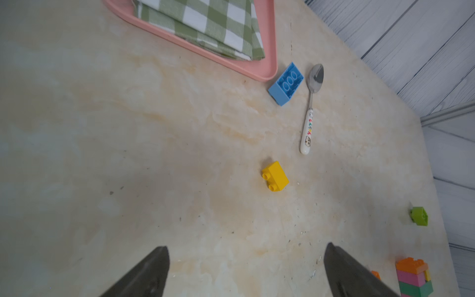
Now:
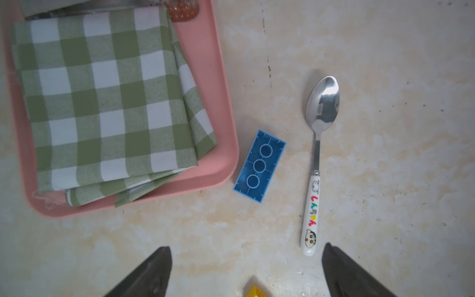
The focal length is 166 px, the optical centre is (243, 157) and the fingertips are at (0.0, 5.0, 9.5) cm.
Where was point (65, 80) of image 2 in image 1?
out of view
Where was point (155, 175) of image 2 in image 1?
[222, 46]
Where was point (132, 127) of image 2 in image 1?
[214, 6]
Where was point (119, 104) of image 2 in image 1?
out of view
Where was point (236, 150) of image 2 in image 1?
[276, 67]
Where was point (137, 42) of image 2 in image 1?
out of view
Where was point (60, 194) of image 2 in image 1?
[129, 2]
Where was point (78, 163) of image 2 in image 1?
out of view
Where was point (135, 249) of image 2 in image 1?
[182, 91]
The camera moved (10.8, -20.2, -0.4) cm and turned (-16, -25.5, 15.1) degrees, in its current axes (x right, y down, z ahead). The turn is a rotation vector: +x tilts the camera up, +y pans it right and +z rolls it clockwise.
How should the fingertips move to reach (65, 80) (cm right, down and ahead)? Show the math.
Match in image 1: out of view, so can't triangulate
Depth by eye ≈ 16.0 cm
Right of the camera ≈ -17.1 cm
Down from the camera ≈ -7.0 cm
From the fingertips = (right, down, depth) − fingertips = (-17.1, -7.0, 16.0) − (0.0, 5.0, 9.5) = (-17.1, -12.0, 6.5) cm
If I closed now, would that point be between the fingertips? no
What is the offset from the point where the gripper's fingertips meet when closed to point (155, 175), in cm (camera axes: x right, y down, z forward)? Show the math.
Match in image 1: (222, 46)
Lens distortion: small
Corrected for the turn = (222, 46) rotated by (16, 25.5, -15.1) degrees = (257, -37)
Disparity in y = -37 − 175 = -212 px
Pixels from centre = -37 − 157 = -194 px
Depth = (focal length × move down − pixels from centre × move ahead) ÷ disparity = (166 × (-20.2) − (-194) × (-0.4)) ÷ (-212) = (-3353.2 − 77.6) ÷ (-212) = -3430.8 ÷ (-212) = 16.2 cm
Right of the camera ≈ -8.6 cm
Down from the camera ≈ 1.6 cm
From the fingertips = (right, down, depth) − fingertips = (-8.6, 1.6, 16.2) − (0.0, 5.0, 9.5) = (-8.6, -3.4, 6.7) cm
If I closed now, would that point be between the fingertips? no
